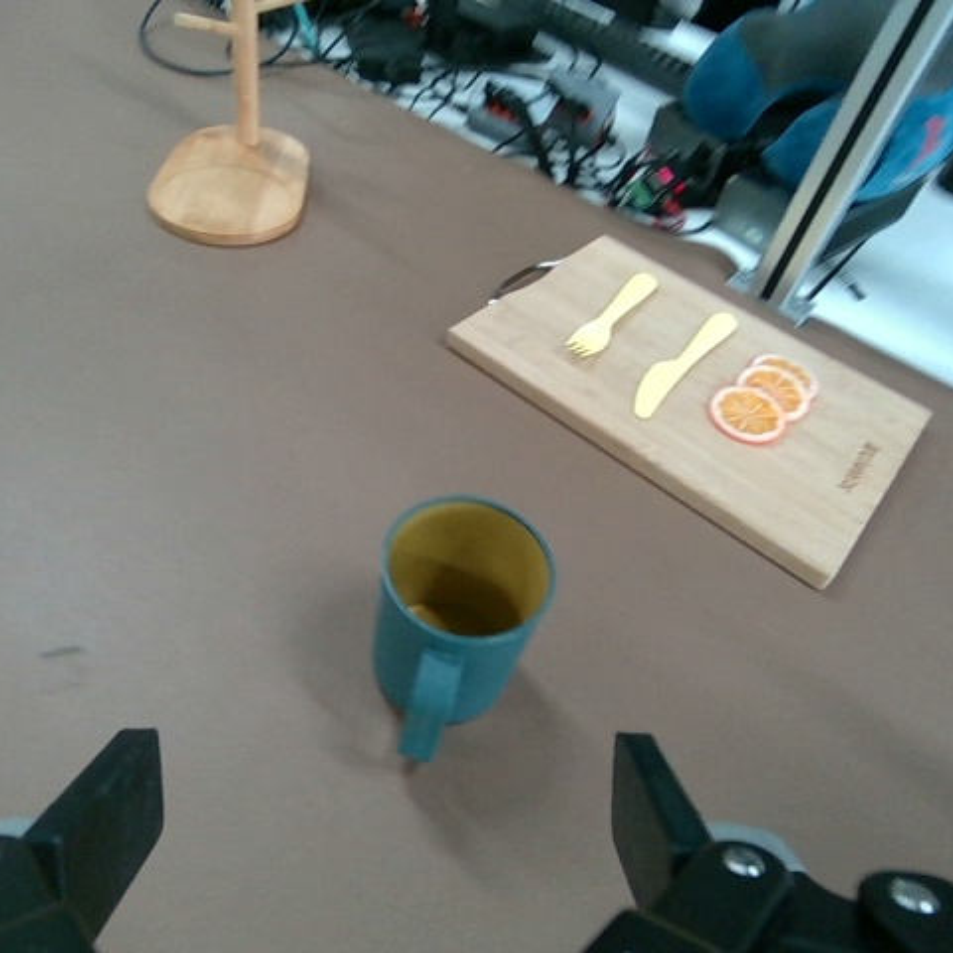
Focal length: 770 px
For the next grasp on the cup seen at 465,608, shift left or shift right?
Right.
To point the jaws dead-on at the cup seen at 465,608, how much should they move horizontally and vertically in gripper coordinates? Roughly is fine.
Right 0.03 meters, down 0.03 meters.
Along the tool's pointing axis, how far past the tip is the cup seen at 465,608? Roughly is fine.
0.27 meters.
